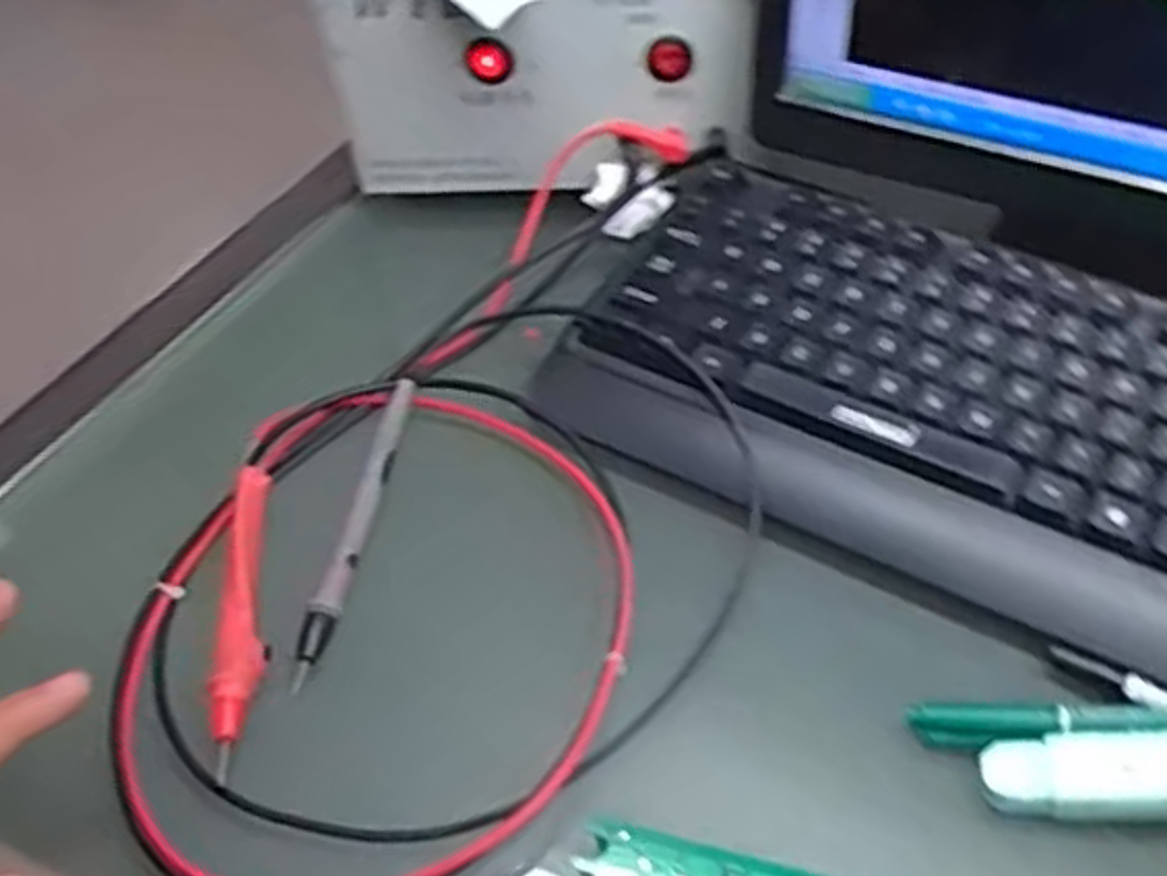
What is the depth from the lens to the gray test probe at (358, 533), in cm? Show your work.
Edges: (412, 379), (291, 693)
True size parallel to the image plane ≈ 12.8 cm
Apparent size = √((412 - 291)² + (693 - 379)²) = 337 px
Focal length ≈ 1220 px
Distance from the camera = focal length × true size / apparent size = 1220 × 12.8 / 337 = 46.3 cm
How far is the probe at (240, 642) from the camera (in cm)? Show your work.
Edges: (262, 467), (223, 783)
True size parallel to the image plane ≈ 11.2 cm
Apparent size = √((262 - 223)² + (783 - 467)²) = 318 px
Distance from the camera = focal length × true size / apparent size = 1220 × 11.2 / 318 = 43.0 cm
